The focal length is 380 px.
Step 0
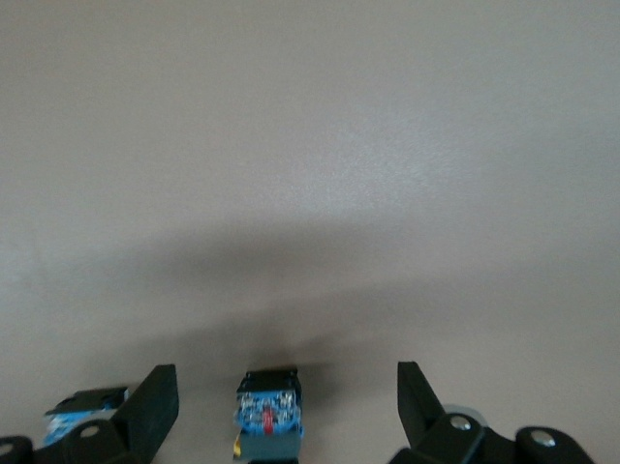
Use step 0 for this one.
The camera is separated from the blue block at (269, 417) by 8 inches.
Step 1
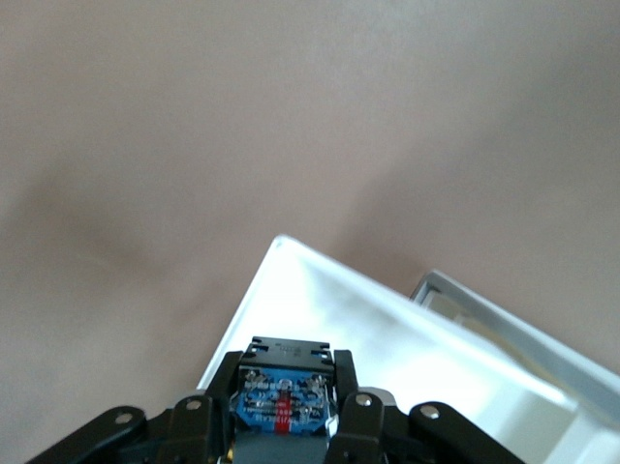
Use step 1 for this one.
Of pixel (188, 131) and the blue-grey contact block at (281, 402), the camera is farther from pixel (188, 131).
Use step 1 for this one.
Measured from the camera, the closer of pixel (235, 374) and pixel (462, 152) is pixel (235, 374).
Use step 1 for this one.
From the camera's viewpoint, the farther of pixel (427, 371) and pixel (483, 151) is pixel (483, 151).
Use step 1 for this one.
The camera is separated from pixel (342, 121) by 14 inches.
